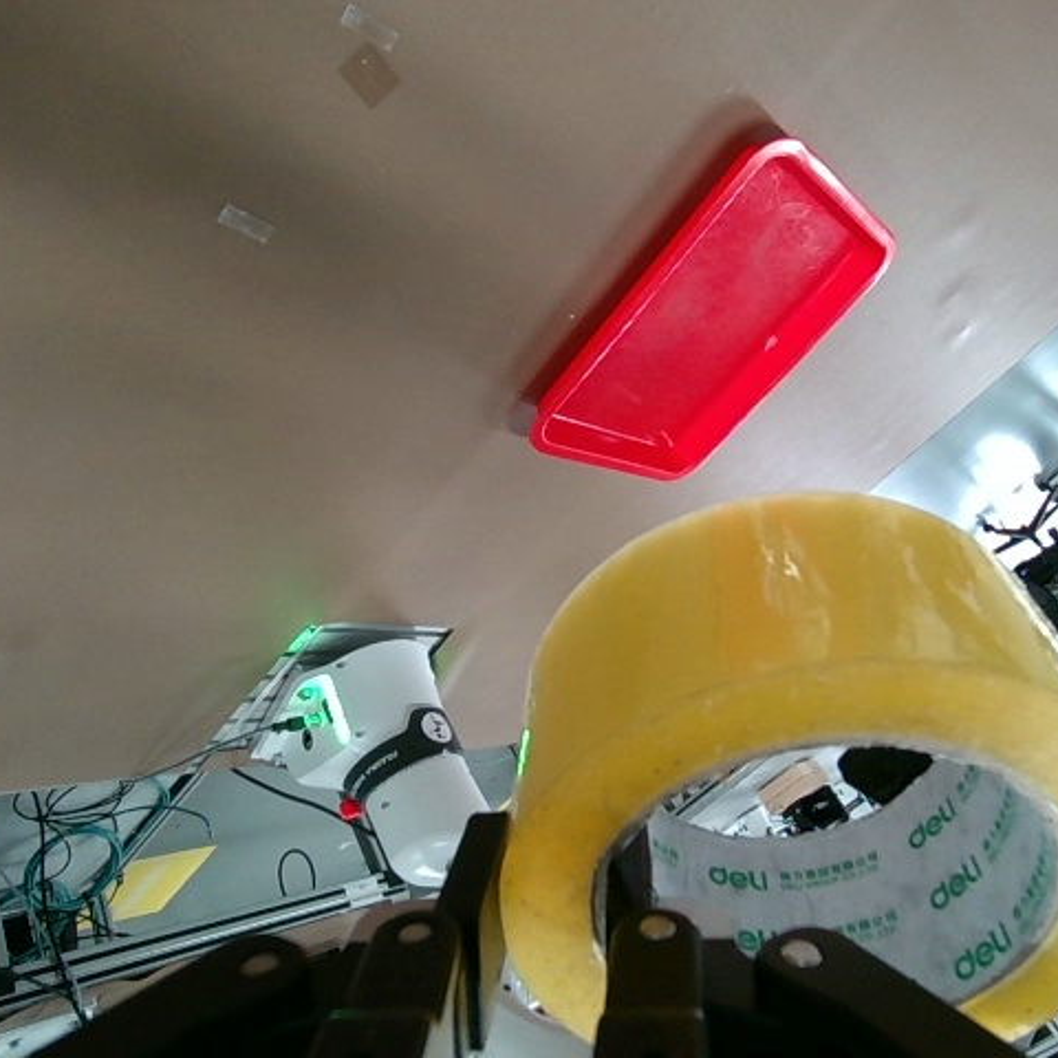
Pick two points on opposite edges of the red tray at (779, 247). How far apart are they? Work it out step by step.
True span ≈ 33.8 cm
Opposite edges: (576, 460), (840, 185)
Span in the image = sqrt((840 - 576)^2 + (460 - 185)^2) = 381 px
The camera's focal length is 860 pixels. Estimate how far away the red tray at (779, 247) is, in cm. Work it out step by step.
Distance from the camera = focal length * true span / span in the image = 860 * 33.8 / 381 = 76.3 cm
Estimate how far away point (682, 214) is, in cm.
68.6
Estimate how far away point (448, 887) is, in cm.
13.3
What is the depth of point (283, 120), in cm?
46.8
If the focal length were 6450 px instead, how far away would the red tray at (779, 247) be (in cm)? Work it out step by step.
Distance from the camera = focal length * true span / span in the image = 6450 * 33.8 / 381 = 572.2 cm
